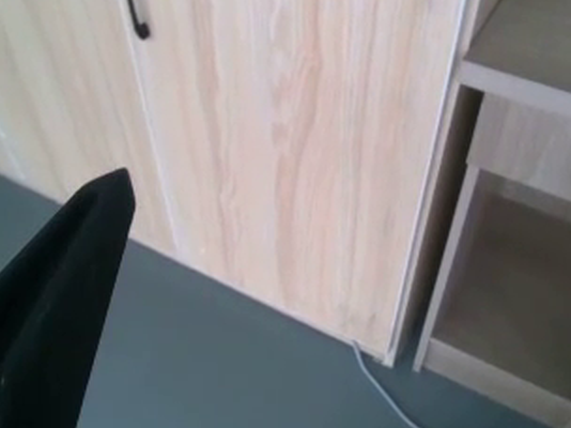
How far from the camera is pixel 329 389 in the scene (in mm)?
1068

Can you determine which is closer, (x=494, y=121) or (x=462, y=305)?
(x=494, y=121)

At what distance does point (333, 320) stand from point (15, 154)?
68.4cm

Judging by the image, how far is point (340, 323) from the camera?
102.2 cm

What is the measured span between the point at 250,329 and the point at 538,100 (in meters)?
0.717

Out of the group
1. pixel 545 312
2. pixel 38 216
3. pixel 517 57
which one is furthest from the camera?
pixel 38 216

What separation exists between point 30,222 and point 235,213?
1.876 ft

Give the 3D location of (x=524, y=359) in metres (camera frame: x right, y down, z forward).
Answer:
(0.384, 0.234, 0.979)

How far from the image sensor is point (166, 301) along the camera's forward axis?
1.186m

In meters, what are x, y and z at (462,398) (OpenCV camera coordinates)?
(0.303, 0.317, 1.048)

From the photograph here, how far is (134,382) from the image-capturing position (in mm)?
1092

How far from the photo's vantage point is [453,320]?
3.359 ft

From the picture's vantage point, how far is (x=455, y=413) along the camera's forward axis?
1033mm

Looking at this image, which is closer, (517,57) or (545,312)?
(517,57)

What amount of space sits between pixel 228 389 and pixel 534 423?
519mm

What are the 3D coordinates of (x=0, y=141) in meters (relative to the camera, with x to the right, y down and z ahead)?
(-0.542, -0.137, 1.197)

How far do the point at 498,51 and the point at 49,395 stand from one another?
1.971 ft

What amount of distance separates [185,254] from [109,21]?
45.3cm

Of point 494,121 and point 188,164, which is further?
point 188,164

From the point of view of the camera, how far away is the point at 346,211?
0.825 meters

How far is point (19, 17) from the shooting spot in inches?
35.47

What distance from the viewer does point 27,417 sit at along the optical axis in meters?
0.087

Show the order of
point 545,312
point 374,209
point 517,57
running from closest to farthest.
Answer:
point 517,57 < point 374,209 < point 545,312
